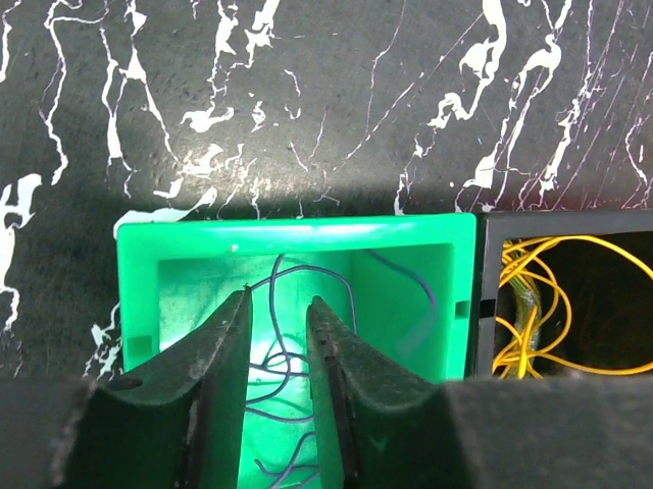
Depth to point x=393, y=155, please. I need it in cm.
About 23.4 centimeters.
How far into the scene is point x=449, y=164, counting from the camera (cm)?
About 24.8 centimeters.
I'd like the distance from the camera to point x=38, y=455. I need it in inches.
About 1.1 inches.
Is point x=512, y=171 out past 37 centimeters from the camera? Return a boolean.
False
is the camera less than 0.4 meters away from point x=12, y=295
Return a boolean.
True
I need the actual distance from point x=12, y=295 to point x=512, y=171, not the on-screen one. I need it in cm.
About 26.5 centimeters.
